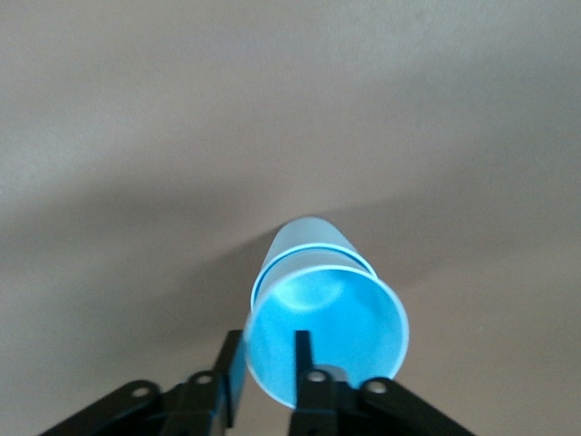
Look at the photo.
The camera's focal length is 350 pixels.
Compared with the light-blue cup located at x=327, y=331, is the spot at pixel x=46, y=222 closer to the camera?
No
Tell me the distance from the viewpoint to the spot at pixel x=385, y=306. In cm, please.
19 cm
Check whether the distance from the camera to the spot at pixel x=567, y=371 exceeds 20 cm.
Yes
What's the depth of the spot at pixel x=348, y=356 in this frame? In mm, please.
192 mm
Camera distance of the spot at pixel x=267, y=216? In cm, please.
26 cm
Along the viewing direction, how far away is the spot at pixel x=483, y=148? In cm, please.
26 cm
